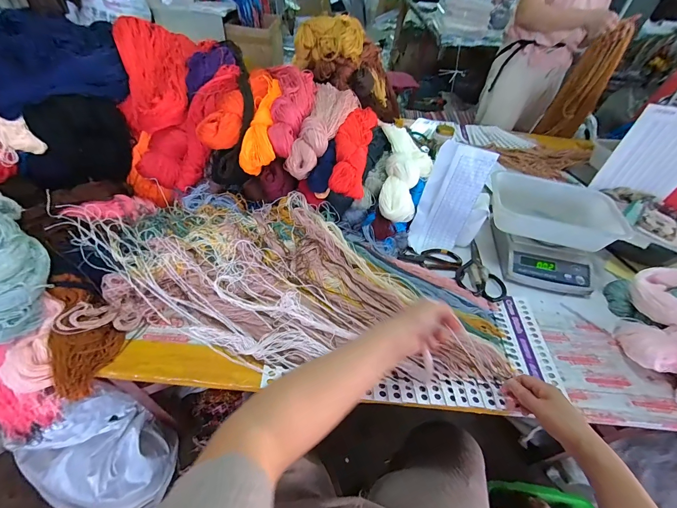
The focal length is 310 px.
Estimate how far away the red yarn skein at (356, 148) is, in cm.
71.5
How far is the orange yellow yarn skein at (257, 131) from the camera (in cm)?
66.0
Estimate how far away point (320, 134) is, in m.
0.66
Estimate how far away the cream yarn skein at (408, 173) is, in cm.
73.3
